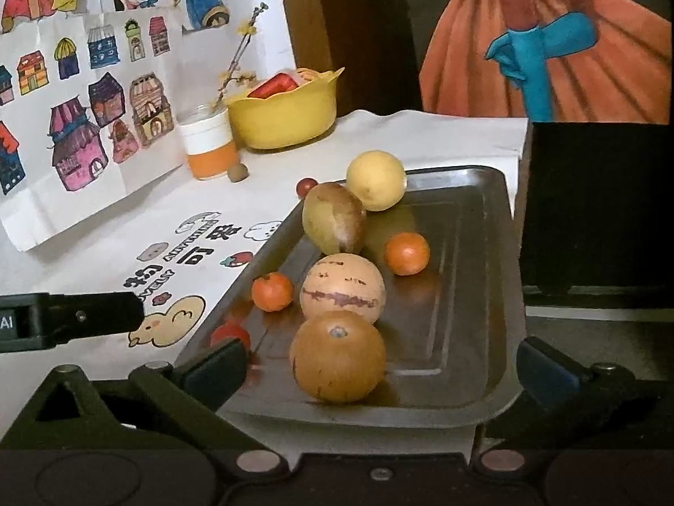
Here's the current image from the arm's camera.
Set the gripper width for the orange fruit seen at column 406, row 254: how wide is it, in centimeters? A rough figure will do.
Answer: Roughly 3 cm.
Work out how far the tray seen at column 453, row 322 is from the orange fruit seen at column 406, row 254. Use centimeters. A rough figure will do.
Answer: Roughly 6 cm.
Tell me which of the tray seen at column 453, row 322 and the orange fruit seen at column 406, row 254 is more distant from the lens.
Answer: The orange fruit.
